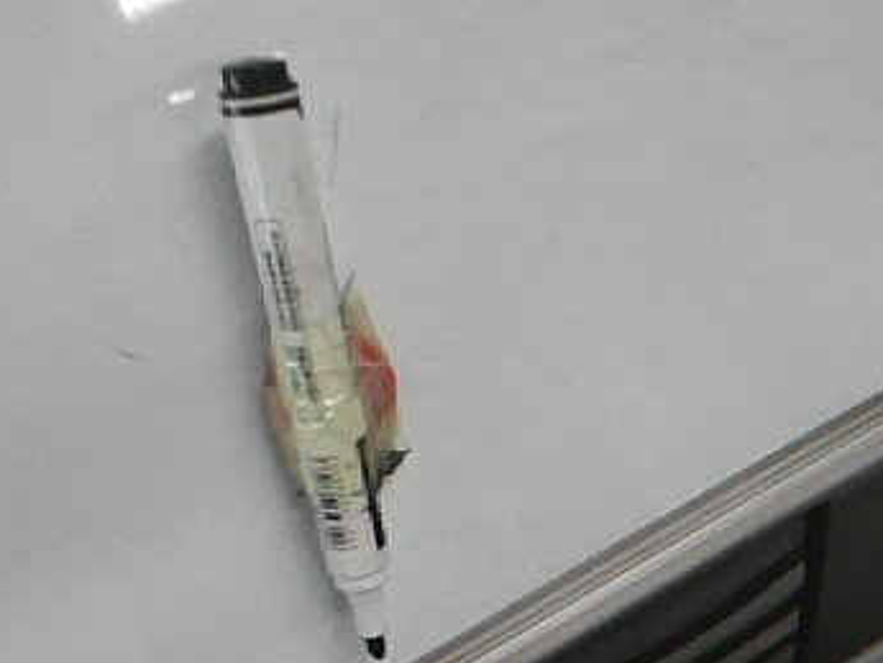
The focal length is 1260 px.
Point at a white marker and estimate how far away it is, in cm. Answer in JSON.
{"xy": [262, 103], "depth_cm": 24.0}
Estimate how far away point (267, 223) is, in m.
0.246
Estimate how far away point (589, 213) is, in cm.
30.0
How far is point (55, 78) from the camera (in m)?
0.248
